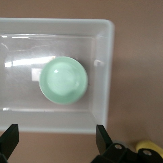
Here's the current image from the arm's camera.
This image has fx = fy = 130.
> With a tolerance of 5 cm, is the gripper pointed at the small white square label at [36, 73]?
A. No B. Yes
A
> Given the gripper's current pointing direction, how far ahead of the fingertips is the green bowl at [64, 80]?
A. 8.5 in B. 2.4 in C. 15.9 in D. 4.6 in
A
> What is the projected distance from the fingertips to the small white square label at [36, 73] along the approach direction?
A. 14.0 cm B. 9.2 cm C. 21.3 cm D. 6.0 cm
C
